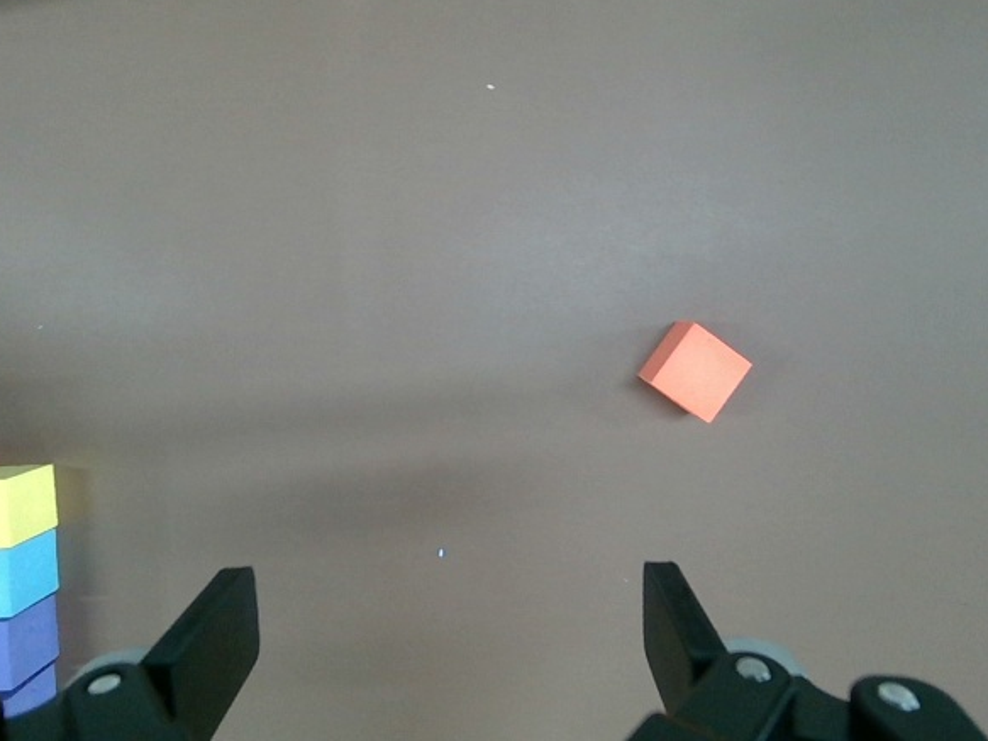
Fingertips: closer than 710 mm to the orange cube @ (x=695, y=368)?
Answer:
yes
